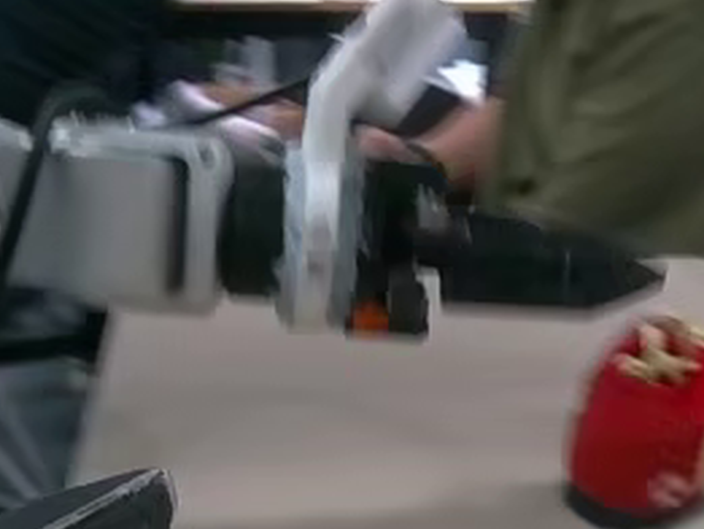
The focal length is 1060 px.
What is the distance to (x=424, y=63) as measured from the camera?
0.356 meters

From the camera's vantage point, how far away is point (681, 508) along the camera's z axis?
0.403 meters

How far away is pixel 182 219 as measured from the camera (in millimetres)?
352

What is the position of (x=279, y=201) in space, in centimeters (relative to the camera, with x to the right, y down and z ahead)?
(-2.3, -2.0, 35.4)

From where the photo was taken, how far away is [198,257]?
1.162 feet

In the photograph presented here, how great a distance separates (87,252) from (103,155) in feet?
0.104

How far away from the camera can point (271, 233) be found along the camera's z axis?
13.93 inches

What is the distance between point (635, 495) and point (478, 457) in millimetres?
83

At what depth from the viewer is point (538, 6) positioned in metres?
1.055

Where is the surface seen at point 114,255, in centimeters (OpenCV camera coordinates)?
(-7.6, -0.2, 35.5)

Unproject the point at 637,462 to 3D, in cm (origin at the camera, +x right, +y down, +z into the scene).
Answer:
(11.0, 7.7, 39.6)

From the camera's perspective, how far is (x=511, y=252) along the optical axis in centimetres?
36.5

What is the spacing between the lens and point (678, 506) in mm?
398

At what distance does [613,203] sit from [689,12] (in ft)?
0.541

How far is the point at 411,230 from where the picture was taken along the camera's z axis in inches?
14.04
